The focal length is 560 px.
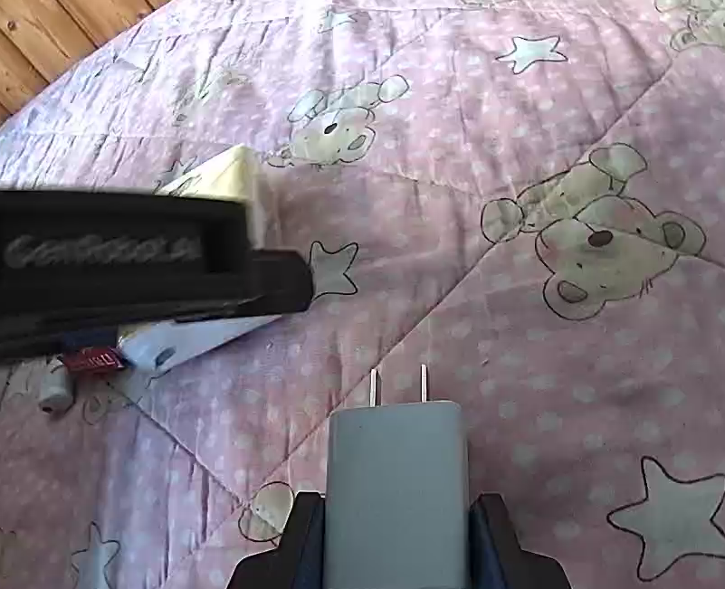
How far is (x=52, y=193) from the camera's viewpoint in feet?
0.244

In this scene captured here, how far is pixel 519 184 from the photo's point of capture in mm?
171

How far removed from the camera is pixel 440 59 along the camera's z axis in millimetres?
233

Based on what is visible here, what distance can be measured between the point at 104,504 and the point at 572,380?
0.517 feet

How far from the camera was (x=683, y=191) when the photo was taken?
144 millimetres

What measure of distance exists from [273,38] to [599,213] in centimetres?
25.5

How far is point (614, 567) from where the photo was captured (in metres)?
0.099

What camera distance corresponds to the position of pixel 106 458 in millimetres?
182

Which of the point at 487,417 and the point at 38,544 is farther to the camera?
the point at 38,544

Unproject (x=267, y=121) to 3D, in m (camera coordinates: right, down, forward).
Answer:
(-0.046, -0.085, 0.260)

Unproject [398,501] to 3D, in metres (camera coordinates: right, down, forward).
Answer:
(0.007, 0.042, 0.108)

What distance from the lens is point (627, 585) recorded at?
95mm

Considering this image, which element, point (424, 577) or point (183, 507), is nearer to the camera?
point (424, 577)

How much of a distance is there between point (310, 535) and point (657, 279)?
0.351 feet

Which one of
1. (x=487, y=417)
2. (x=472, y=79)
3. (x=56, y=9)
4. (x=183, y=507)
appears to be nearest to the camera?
(x=487, y=417)

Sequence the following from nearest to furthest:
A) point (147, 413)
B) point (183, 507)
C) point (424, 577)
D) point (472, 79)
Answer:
point (424, 577), point (183, 507), point (147, 413), point (472, 79)

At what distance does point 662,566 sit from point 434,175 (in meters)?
0.142

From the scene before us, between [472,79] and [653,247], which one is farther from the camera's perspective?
[472,79]

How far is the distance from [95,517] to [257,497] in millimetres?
72

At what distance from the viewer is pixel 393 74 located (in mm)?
239

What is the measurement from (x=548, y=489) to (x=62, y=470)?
180mm

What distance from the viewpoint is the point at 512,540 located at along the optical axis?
96 millimetres

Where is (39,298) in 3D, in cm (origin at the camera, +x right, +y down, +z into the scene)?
(-4.7, -0.1, 7.2)
